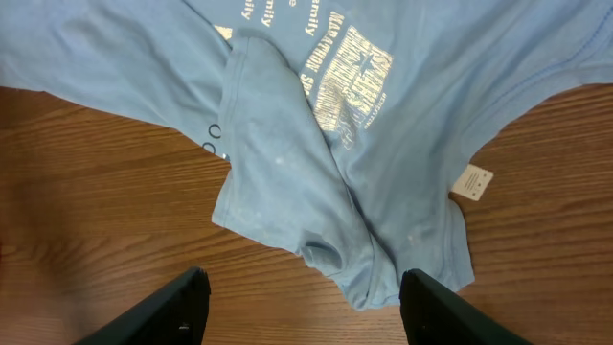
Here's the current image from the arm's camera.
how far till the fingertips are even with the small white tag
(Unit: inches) 6.2
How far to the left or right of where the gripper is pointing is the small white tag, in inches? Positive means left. -5.5
